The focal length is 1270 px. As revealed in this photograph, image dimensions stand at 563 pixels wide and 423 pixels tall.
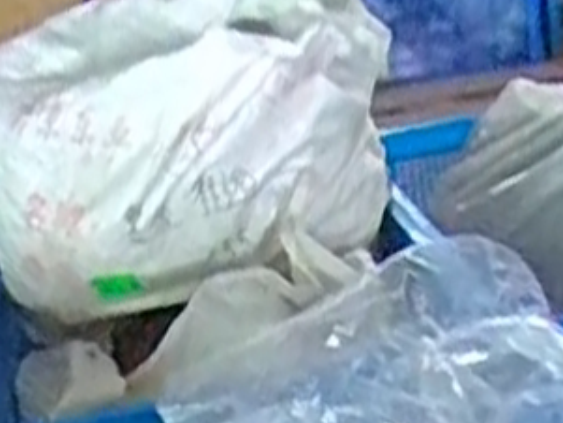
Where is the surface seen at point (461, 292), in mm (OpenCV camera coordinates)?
(135, 61, 951)

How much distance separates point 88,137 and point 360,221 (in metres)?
0.357

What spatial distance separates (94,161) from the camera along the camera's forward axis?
1.435 metres

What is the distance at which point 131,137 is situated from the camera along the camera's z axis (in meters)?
1.411

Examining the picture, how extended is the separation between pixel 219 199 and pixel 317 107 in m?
0.154

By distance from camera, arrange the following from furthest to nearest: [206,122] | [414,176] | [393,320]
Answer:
[414,176], [206,122], [393,320]

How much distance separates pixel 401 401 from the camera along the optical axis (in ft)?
3.029

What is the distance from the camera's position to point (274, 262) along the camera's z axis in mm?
1491

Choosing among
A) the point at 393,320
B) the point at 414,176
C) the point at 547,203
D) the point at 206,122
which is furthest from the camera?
the point at 414,176

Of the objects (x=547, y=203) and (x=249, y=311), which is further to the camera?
(x=547, y=203)

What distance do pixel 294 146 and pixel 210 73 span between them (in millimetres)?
147

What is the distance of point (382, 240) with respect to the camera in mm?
1600

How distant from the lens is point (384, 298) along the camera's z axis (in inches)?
35.85

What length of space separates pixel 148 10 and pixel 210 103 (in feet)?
0.848

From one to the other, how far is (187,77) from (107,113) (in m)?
0.100

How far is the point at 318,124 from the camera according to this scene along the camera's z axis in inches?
58.37

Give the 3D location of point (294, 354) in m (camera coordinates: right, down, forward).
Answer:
(0.010, 0.106, 0.940)

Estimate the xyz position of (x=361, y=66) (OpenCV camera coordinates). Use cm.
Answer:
(9.7, -17.4, 154.5)

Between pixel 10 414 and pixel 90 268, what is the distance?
0.215 metres

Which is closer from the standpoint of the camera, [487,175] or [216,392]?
[216,392]

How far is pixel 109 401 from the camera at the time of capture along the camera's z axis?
1466 mm

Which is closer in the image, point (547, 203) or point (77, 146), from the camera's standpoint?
point (77, 146)

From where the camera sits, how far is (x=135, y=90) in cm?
139.2
